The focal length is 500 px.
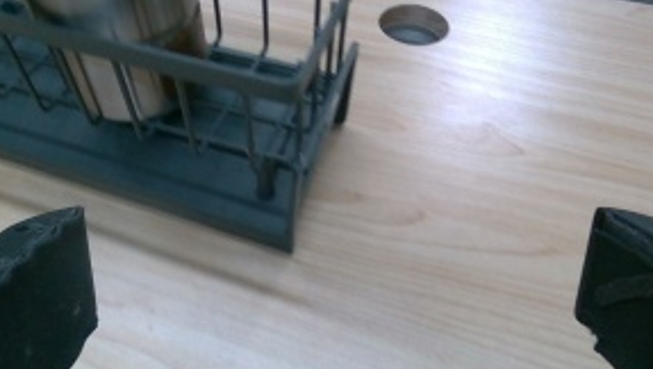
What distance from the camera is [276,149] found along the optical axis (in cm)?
24.0

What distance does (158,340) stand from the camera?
21.0 cm

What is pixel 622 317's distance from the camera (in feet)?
0.257

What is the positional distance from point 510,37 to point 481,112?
84mm

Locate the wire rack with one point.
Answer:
[153,162]

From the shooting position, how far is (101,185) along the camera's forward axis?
25.1 centimetres

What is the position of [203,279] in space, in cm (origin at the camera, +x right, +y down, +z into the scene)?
(-5.8, 4.5, 23.0)

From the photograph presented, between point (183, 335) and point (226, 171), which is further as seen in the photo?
point (226, 171)

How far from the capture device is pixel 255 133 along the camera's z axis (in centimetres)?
24.8

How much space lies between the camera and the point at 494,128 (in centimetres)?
30.0

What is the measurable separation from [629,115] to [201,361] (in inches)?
11.28

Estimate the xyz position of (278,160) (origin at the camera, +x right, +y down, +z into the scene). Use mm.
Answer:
(-22, -11, 220)

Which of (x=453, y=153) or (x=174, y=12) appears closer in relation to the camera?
(x=174, y=12)

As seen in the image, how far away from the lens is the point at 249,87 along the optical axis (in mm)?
166

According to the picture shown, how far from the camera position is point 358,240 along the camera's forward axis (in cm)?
24.8

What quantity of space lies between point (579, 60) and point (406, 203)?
179 mm

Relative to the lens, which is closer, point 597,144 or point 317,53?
point 317,53

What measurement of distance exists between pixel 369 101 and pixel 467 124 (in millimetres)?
60
